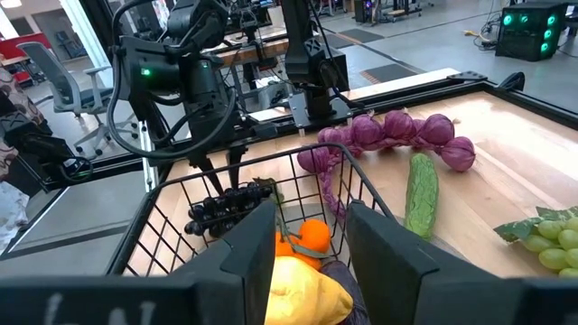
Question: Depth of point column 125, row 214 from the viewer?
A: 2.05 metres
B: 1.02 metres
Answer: A: 2.05 metres

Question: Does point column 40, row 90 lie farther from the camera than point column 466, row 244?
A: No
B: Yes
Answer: B: Yes

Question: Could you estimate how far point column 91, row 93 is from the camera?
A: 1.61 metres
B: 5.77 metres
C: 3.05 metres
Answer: C: 3.05 metres

